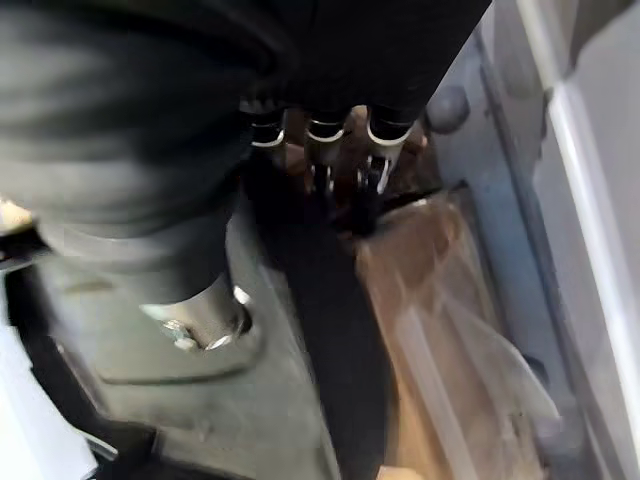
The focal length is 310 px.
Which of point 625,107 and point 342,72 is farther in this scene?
point 625,107

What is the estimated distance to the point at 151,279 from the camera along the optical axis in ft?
0.222

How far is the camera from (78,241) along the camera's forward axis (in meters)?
0.059

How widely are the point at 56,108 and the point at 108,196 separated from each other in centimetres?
1.4

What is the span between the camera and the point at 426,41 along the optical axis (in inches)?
2.52

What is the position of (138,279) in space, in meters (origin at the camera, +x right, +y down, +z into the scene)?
(-0.035, 0.005, 0.067)

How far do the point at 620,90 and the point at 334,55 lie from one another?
0.146m

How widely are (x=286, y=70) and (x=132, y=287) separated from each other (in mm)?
56

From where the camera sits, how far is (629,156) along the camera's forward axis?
0.442ft

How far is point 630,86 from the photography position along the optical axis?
0.126 meters

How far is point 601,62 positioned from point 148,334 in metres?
0.258

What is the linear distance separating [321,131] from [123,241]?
0.292 feet

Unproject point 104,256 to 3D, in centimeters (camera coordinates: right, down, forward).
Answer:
(-3.8, 0.0, 6.0)

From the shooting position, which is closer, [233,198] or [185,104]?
[185,104]

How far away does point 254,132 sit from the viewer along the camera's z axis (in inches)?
4.57

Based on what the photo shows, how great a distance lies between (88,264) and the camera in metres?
0.062

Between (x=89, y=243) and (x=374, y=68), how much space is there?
0.229 feet

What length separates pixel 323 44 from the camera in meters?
0.061

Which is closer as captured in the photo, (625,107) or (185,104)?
(185,104)

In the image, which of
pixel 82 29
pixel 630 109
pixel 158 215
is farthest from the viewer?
pixel 630 109

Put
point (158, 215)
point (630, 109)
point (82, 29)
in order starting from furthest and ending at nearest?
1. point (630, 109)
2. point (158, 215)
3. point (82, 29)

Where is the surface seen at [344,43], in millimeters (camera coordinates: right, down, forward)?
(8, -41, 61)

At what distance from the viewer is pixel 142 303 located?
0.074m
